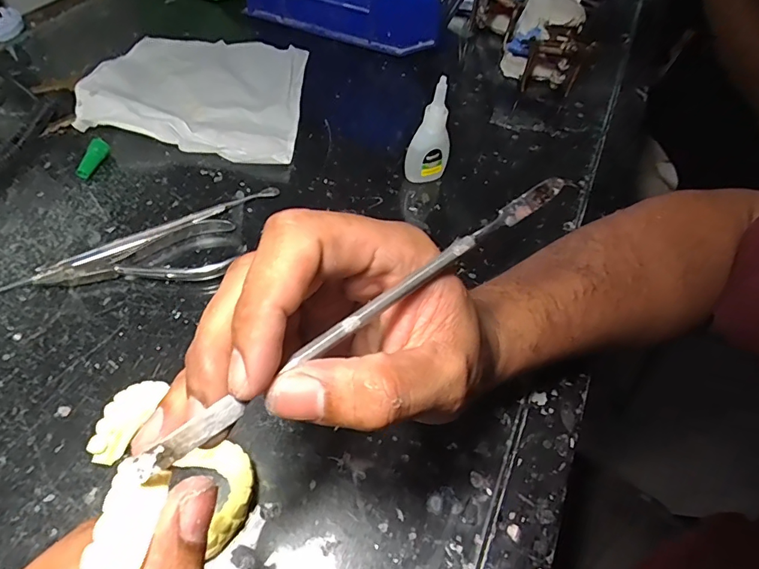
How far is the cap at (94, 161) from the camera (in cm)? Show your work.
Edge pixels: (103, 140), (83, 180)
Real span: about 3.5 cm
Span in the image = sqrt((103 - 83)^2 + (180 - 140)^2) = 45 px
Focal length: about 470 px
Distance from the camera = focal length * real span / span in the image = 470 * 3.5 / 45 = 36.6 cm
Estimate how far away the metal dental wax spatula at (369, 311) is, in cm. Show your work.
Edge pixels: (134, 473), (566, 182)
Real span: about 16.9 cm
Span in the image = sqrt((566 - 134)^2 + (473 - 182)^2) = 521 px
Distance from the camera = focal length * real span / span in the image = 470 * 16.9 / 521 = 15.2 cm
